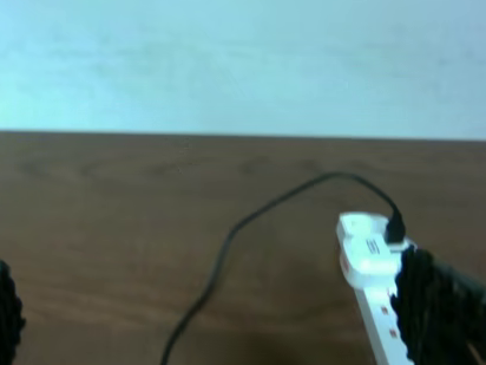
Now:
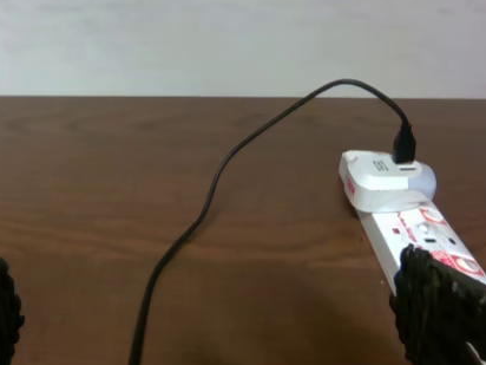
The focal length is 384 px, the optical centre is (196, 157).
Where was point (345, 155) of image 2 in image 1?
[342, 220]
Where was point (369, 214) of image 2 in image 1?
[361, 290]
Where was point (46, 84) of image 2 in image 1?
[58, 120]
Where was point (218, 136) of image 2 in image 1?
[224, 185]
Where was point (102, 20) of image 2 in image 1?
[112, 64]
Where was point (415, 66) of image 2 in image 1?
[415, 110]
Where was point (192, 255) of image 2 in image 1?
[201, 326]
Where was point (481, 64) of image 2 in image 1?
[479, 109]
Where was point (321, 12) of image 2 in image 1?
[325, 60]
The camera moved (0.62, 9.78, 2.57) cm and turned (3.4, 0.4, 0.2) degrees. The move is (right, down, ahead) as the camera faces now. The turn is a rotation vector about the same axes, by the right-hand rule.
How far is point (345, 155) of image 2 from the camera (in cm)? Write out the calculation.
Same point in image 1: (342, 220)
Lens distortion: small
Corrected for the turn = (342, 220) rotated by (-3.4, -0.4, -0.2) degrees = (341, 243)
Parallax in y = 243 - 155 = 88 px
Pixels from centre = 243 - 157 = 86 px
Depth = (focal length × move down - pixels from centre × move ahead) / parallax = (384 × 9.78 - 86 × 2.57) / 88 = (3755.52 - 221.02) / 88 = 3534.5 / 88 = 40.2 cm
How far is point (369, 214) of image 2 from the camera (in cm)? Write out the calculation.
Same point in image 1: (361, 290)
Lens distortion: small
Corrected for the turn = (361, 290) rotated by (-3.4, -0.4, -0.2) degrees = (362, 315)
Parallax in y = 315 - 214 = 101 px
Pixels from centre = 315 - 157 = 158 px
Depth = (focal length × move down - pixels from centre × move ahead) / parallax = (384 × 9.78 - 158 × 2.57) / 101 = (3755.52 - 406.06) / 101 = 3349.46 / 101 = 33.2 cm
